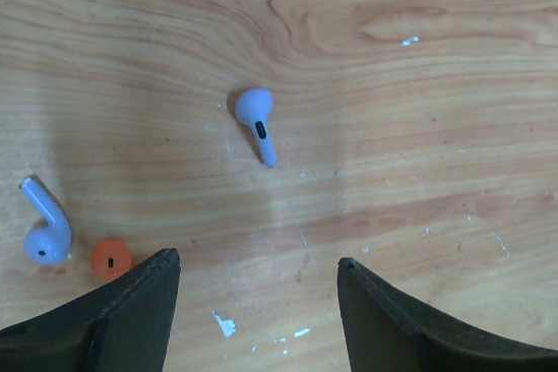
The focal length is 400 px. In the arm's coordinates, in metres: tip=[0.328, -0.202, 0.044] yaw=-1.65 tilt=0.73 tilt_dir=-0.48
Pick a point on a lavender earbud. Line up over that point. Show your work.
Lavender earbud: pixel (46, 245)
Where the gripper would land: (232, 240)
Error right in the picture ≈ -0.074 m
Error up in the picture ≈ 0.006 m
Picture right, in the arm's axes = (cos(yaw), sin(yaw)) = (cos(-1.65), sin(-1.65)) = (-0.079, -0.997)
Picture up, in the arm's axes = (-sin(yaw), cos(yaw)) = (0.997, -0.079)
Move = error right * picture right + error up * picture up = -0.074 * (-0.079, -0.997) + 0.006 * (0.997, -0.079) = (0.012, 0.073) m
Goal = tip + move = (0.328, -0.202) + (0.012, 0.073) = (0.340, -0.129) m
Length of the move = sqrt(0.012^2 + 0.073^2) = 0.074 m
Already lined up (within 0.02 m)? 0.074 >= 0.02, so no
